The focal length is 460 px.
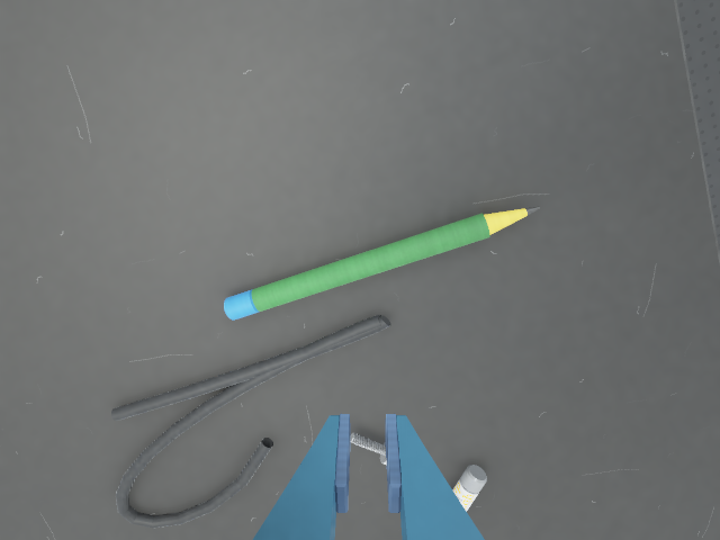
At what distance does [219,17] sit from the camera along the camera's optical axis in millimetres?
151

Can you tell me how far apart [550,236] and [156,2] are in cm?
16.6

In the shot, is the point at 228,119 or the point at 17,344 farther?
the point at 17,344

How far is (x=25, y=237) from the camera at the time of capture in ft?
0.60

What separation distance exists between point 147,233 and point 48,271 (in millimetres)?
47

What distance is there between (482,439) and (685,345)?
10.4 cm

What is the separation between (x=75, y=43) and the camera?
15.3cm

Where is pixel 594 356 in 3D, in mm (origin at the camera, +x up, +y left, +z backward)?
(-40, -108, -210)

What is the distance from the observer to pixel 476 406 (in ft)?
0.73

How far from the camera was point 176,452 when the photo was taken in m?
0.23

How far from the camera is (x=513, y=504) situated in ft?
0.83

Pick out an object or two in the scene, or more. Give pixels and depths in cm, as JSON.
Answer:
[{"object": "marker", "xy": [469, 485], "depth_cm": 23.1}, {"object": "bolt", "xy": [370, 444], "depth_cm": 22.2}, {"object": "pen", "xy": [371, 262], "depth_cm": 17.9}]

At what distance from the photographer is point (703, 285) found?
195 mm

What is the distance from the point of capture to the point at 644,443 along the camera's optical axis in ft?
0.77

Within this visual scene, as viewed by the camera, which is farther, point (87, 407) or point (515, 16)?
point (87, 407)

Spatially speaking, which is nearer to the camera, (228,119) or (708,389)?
(228,119)

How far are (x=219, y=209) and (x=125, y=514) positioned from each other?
0.596ft

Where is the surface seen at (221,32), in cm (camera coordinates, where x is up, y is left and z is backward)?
(8.0, 4.7, -15.3)
